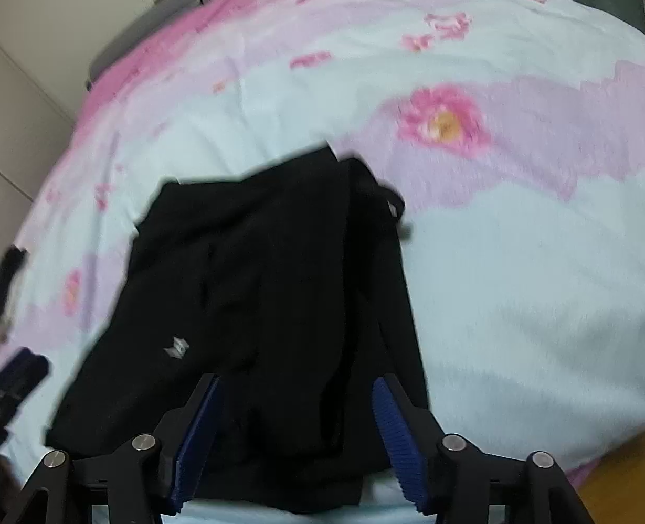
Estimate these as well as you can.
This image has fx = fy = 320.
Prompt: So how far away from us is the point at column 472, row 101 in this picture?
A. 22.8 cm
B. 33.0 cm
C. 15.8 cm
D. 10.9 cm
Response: A

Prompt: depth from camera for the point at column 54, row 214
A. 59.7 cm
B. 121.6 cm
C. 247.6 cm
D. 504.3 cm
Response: A

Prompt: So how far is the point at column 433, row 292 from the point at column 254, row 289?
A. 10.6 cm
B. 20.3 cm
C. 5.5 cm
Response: A

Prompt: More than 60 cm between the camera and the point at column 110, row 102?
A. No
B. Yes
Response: B

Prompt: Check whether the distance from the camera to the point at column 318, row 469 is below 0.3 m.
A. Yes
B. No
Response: A

